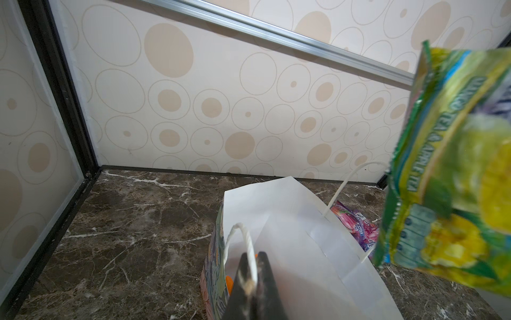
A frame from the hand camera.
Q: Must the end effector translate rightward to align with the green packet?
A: Yes.
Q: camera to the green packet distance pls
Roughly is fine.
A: About 4 inches.
